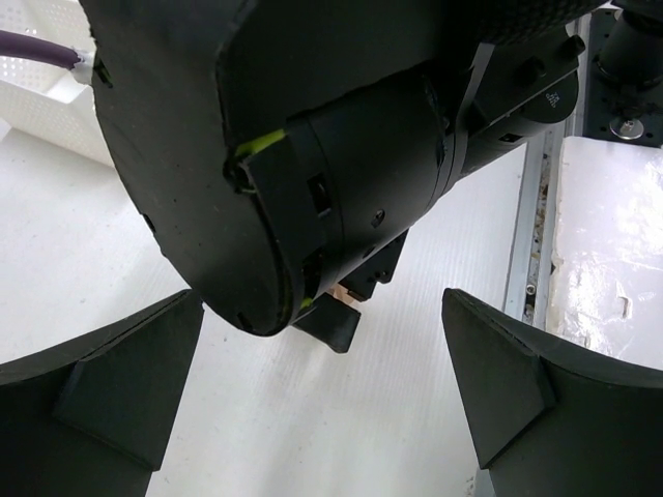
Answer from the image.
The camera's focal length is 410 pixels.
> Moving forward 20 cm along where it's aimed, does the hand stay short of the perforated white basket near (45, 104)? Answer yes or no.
Yes
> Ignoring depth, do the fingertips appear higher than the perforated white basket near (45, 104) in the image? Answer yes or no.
No.
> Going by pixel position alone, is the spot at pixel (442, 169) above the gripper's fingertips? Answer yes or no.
Yes.
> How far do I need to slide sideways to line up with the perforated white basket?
It's 26.3 cm to the left.
